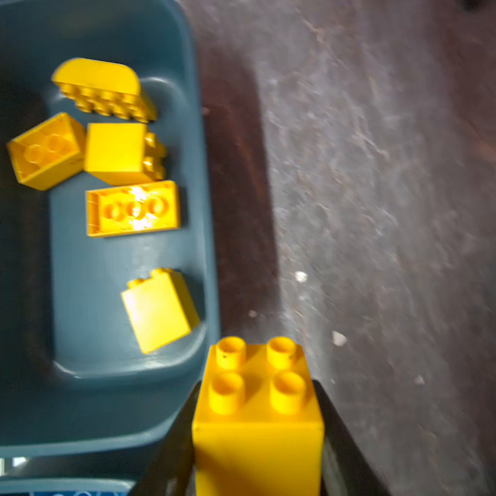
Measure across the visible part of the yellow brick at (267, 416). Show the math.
Physical span ≈ 3.1 cm
Endpoints: (194, 416), (321, 416)
Span in pixels = 321 − 194 = 127 px
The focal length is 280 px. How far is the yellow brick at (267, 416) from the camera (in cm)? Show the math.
Depth = focal length × physical span / span in pixels = 280 × 3.1 / 127 = 6.8 cm
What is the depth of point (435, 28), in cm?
21.7
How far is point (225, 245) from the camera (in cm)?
21.0
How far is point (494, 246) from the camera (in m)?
0.197
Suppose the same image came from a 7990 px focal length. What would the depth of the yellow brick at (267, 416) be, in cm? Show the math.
Depth = focal length × physical span / span in pixels = 7990 × 3.1 / 127 = 195.0 cm
